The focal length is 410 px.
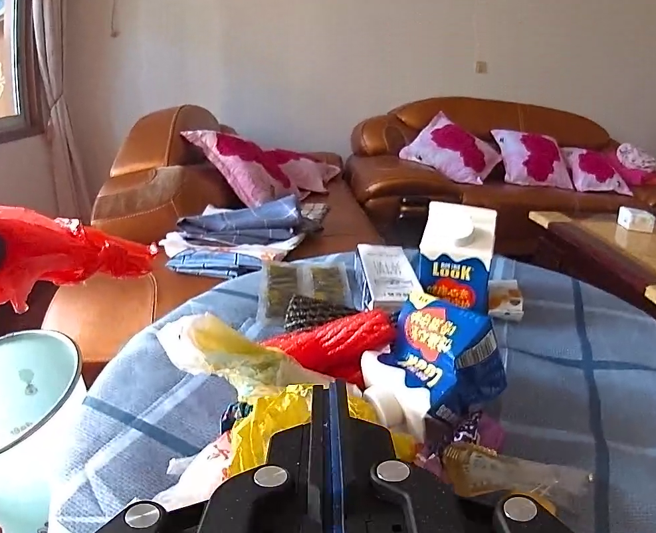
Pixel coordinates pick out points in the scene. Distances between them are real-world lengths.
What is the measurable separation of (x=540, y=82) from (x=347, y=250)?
2507 mm

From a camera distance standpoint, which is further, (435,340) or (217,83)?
(217,83)

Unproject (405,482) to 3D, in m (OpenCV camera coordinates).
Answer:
(0.016, 0.044, 0.074)

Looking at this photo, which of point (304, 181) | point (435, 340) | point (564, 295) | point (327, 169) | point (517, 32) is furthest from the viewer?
point (517, 32)

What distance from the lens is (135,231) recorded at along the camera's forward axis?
124.5cm

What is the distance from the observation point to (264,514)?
0.070 metres

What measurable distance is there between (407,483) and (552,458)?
0.718 ft

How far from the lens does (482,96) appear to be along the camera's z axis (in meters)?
2.609

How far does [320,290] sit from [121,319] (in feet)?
2.281

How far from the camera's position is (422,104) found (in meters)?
2.431

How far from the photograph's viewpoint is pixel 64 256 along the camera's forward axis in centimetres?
17.0

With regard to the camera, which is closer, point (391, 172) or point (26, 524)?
point (26, 524)

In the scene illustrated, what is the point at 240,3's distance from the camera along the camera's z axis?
224.6cm

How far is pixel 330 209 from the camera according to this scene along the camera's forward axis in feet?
5.376

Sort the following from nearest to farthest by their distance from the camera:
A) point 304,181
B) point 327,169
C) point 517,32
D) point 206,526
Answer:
1. point 206,526
2. point 304,181
3. point 327,169
4. point 517,32

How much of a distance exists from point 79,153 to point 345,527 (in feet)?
10.065

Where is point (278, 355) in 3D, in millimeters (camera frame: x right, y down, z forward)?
(-30, 53, 241)

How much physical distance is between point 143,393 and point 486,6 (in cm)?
313.5

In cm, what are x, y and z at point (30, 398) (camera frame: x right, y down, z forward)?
(-38.0, 16.2, 40.2)

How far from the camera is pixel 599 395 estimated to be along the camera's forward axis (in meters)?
0.273

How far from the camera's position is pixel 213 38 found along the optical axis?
2.317 metres

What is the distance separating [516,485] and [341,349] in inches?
5.88
